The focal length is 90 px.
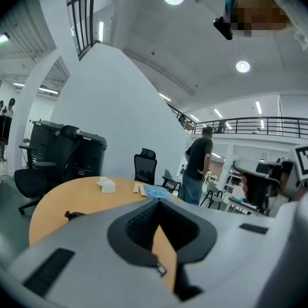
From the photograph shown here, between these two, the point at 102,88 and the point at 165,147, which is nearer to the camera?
the point at 102,88

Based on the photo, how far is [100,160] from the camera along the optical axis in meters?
1.447

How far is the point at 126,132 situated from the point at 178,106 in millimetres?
5766

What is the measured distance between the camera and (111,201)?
0.477 meters

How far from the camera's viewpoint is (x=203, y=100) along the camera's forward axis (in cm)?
444.9

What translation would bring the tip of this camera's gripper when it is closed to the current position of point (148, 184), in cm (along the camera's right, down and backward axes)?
(-7.2, 25.1, -75.3)

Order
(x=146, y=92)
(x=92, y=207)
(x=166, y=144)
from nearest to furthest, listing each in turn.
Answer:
1. (x=92, y=207)
2. (x=146, y=92)
3. (x=166, y=144)

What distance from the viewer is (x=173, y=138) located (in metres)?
2.790

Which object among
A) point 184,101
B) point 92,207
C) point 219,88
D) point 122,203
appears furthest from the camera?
point 184,101

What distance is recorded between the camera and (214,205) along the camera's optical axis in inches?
71.77

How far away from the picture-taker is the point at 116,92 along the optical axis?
185.2cm

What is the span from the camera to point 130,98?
2021 millimetres

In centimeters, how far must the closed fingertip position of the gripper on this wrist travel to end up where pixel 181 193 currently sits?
147.6

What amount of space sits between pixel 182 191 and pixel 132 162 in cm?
144.0

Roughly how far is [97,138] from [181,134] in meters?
2.444

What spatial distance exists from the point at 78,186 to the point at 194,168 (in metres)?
1.385

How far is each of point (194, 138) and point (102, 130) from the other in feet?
14.758

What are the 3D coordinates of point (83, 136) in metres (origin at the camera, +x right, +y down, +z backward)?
(-1.077, -0.259, -1.202)

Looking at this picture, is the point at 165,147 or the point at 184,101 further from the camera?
the point at 184,101

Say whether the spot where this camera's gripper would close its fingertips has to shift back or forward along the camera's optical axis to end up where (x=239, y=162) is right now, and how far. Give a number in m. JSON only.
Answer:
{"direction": "forward", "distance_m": 0.035}

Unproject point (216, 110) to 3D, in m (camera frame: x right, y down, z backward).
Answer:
(3.777, -2.661, -4.467)

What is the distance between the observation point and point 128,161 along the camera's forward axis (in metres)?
2.257

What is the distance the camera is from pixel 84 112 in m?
1.645

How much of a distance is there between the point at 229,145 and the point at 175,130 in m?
2.369

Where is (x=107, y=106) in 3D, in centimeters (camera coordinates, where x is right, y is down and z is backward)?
(-108.0, -109.2, -183.3)

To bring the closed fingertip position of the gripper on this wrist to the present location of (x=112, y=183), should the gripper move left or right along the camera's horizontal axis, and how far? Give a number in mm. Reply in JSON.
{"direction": "left", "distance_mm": 305}
